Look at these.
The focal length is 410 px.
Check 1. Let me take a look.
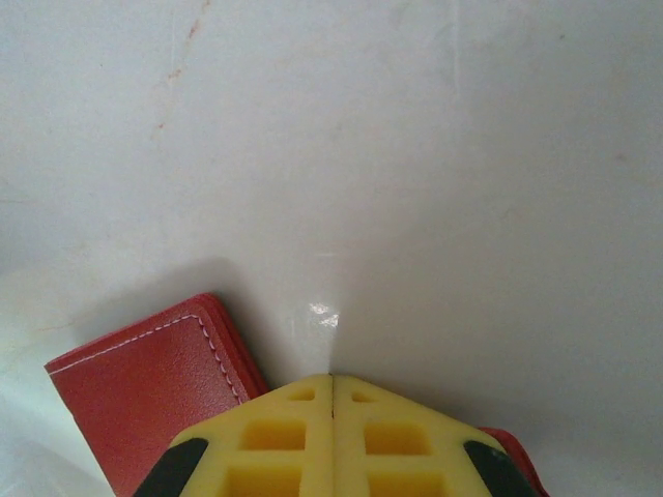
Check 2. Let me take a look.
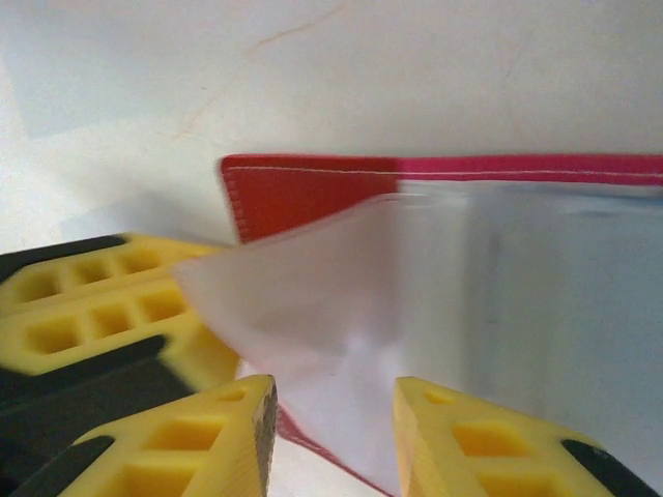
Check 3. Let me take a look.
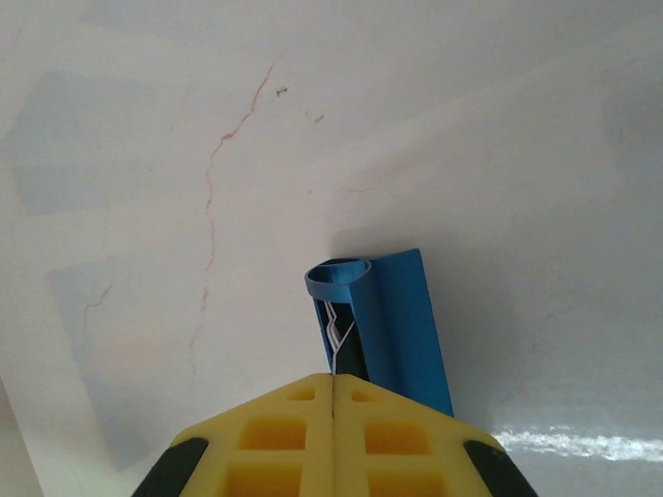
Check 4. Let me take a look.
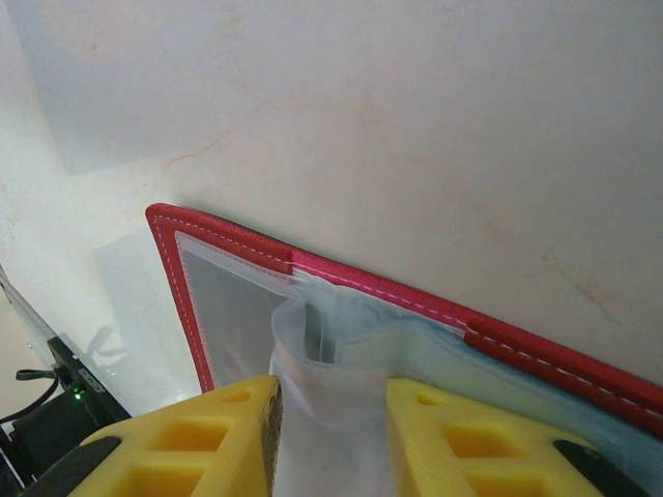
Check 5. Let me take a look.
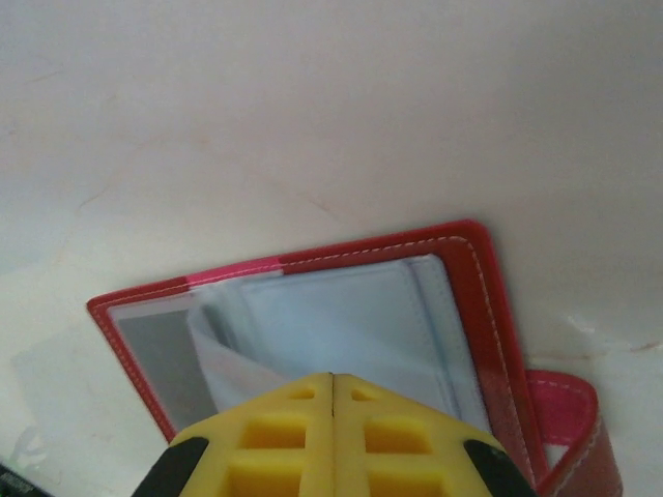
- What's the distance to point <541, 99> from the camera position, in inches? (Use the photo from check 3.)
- Approximately 4.8 inches.
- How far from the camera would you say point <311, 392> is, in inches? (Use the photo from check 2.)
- Approximately 5.2 inches.
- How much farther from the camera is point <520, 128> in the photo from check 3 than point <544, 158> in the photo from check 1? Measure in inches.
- 2.6 inches.
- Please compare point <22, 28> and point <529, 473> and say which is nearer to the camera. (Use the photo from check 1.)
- Point <529, 473>.
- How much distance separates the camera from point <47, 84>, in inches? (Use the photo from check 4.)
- Approximately 6.5 inches.
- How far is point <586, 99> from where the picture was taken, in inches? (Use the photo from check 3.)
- Approximately 4.5 inches.
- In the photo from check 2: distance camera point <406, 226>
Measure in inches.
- Approximately 3.5 inches.
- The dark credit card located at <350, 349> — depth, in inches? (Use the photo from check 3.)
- Approximately 5.4 inches.
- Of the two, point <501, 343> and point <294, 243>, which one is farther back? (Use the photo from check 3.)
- Point <294, 243>.
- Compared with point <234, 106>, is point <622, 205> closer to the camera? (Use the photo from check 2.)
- Yes.
